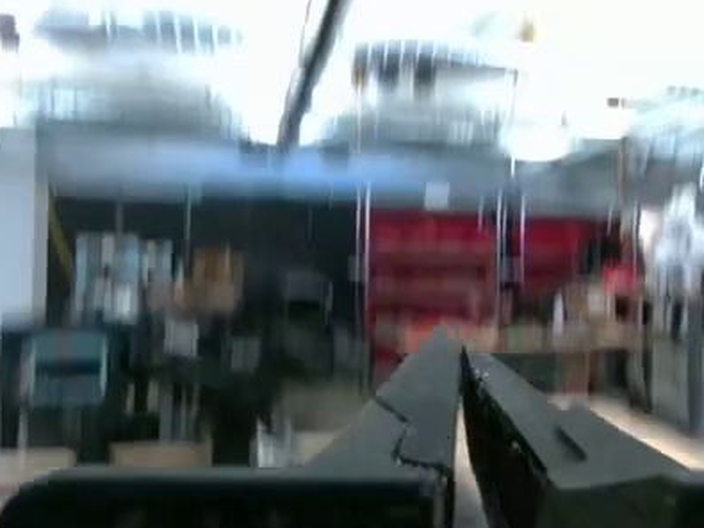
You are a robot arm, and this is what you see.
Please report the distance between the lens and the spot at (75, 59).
~3.93 metres

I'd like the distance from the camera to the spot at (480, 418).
~0.08 metres

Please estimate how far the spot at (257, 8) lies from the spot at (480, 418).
~3.80 metres

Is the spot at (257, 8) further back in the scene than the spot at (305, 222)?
no

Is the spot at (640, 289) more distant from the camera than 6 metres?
no

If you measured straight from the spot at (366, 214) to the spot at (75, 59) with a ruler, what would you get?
~2.22 metres

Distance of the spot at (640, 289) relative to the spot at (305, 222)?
~2.31 metres

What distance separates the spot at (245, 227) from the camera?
~4.13 metres

